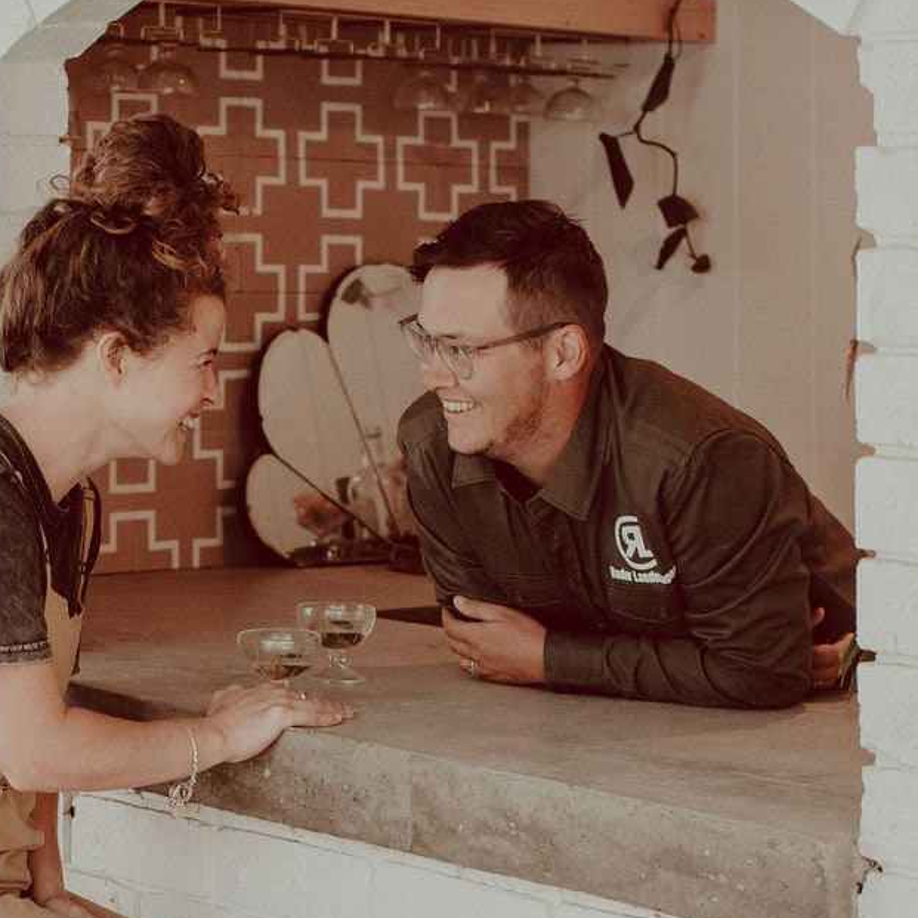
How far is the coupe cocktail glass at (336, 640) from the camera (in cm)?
311.3
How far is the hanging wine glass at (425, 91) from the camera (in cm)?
467.6
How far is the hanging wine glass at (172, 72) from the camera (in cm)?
418.4
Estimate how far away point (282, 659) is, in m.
2.99
